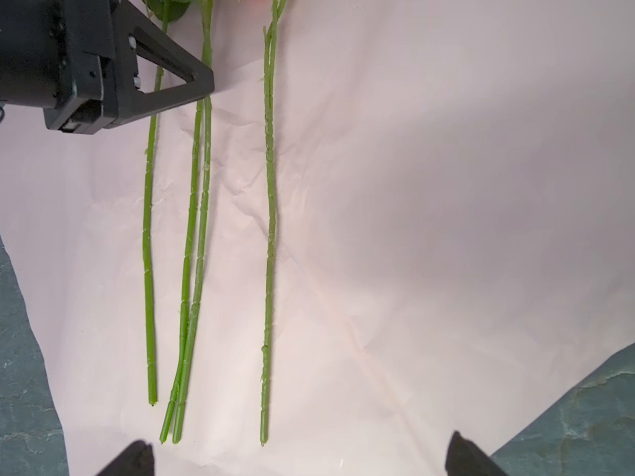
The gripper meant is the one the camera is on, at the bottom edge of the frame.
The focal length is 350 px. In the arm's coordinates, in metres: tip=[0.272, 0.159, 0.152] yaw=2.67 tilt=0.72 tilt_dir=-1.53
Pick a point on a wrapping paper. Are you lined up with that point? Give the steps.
Wrapping paper: pixel (532, 126)
Spot straight below the gripper: (381, 378)
Gap right in the image ≈ 0.094 m
Gap up in the image ≈ 0.140 m
Image right, in the arm's axes = (cos(yaw), sin(yaw)) = (cos(2.67), sin(2.67)) = (-0.891, 0.454)
Image up, in the arm's axes = (-sin(yaw), cos(yaw)) = (-0.454, -0.891)
Move = gap right × image right + gap up × image up = 0.094 × (-0.891, 0.454) + 0.140 × (-0.454, -0.891) = (-0.147, -0.082) m
Goal = tip + move = (0.272, 0.159) + (-0.147, -0.082) = (0.125, 0.077) m
Length of the move = √((-0.147)² + (-0.082)²) = 0.168 m
Lined up (within 0.02 m)? 0.168 ≥ 0.02, so no
